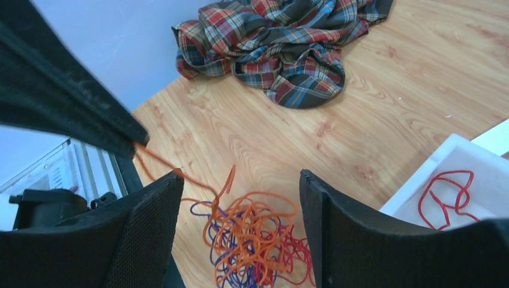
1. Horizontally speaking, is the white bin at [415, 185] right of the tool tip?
Yep
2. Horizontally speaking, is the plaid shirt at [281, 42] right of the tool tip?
Yep
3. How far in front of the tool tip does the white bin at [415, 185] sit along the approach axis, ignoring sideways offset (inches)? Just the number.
1.7
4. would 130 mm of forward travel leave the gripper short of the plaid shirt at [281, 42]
Yep
